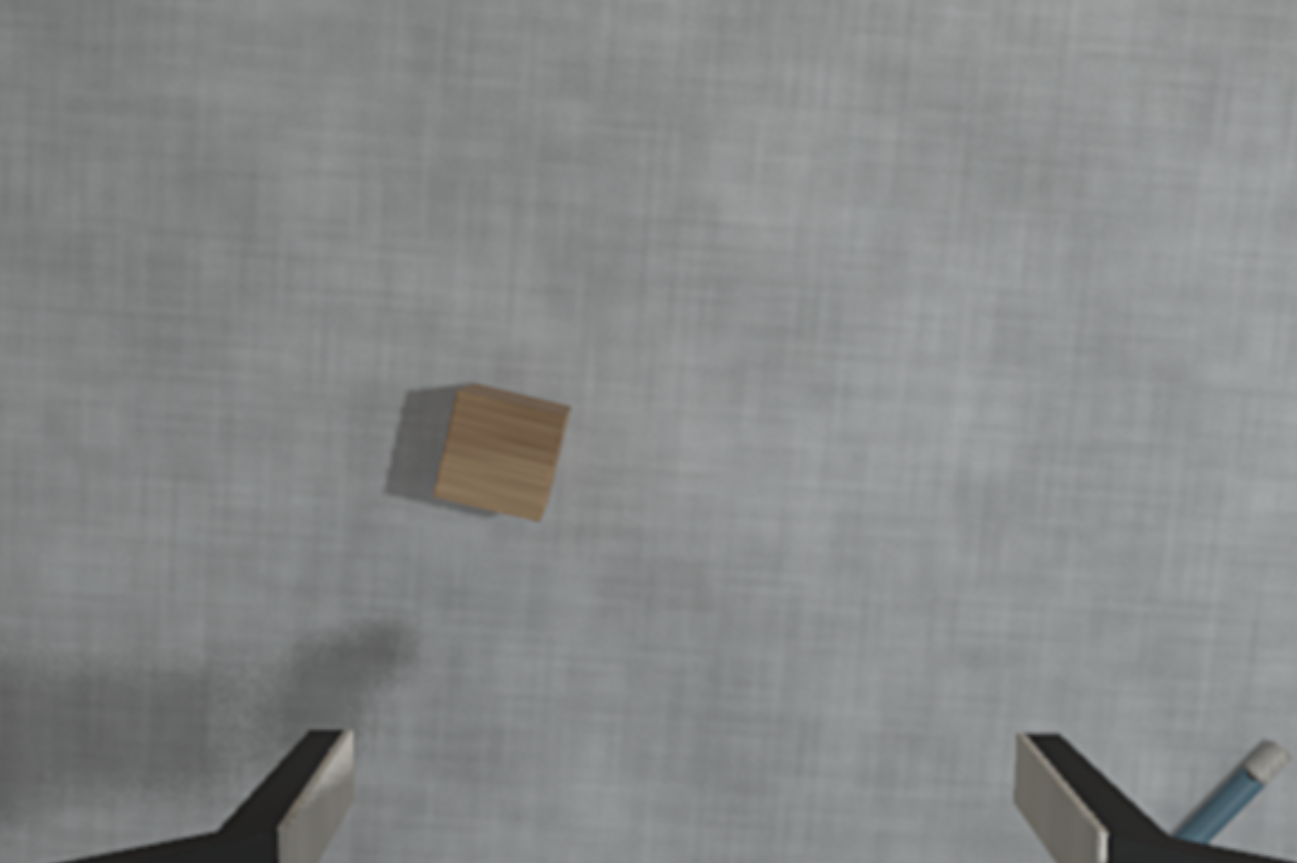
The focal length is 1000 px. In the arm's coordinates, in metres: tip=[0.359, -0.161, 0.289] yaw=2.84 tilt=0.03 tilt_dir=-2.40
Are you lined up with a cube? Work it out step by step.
Cube: pixel (501, 451)
Where the gripper would land: (653, 504)
Offset right in the picture ≈ -0.049 m
Offset up in the picture ≈ 0.023 m
Picture right, in the arm's axes = (cos(yaw), sin(yaw)) = (cos(2.84), sin(2.84)) = (-0.955, 0.297)
Picture up, in the arm's axes = (-sin(yaw), cos(yaw)) = (-0.297, -0.955)
Move = offset right · picture right + offset up · picture up = -0.049 · (-0.955, 0.297) + 0.023 · (-0.297, -0.955) = (0.040, -0.037) m
New position = tip + move = (0.359, -0.161) + (0.040, -0.037) = (0.399, -0.198) m
Distance to move = √(0.040² + (-0.037)²) = 0.054 m
Lined up (within 0.02 m)? 0.054 ≥ 0.02, so no
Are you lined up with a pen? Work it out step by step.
Pen: pixel (1214, 816)
Where the gripper would land: (653, 504)
Offset right in the picture ≈ 0.198 m
Offset up in the picture ≈ -0.110 m
Picture right, in the arm's axes = (cos(yaw), sin(yaw)) = (cos(2.84), sin(2.84)) = (-0.955, 0.297)
Picture up, in the arm's axes = (-sin(yaw), cos(yaw)) = (-0.297, -0.955)
Move = offset right · picture right + offset up · picture up = 0.198 · (-0.955, 0.297) + (-0.110) · (-0.297, -0.955) = (-0.156, 0.164) m
New position = tip + move = (0.359, -0.161) + (-0.156, 0.164) = (0.203, 0.003) m
Distance to move = √((-0.156)² + 0.164²) = 0.226 m
Lined up (within 0.02 m)? 0.226 ≥ 0.02, so no
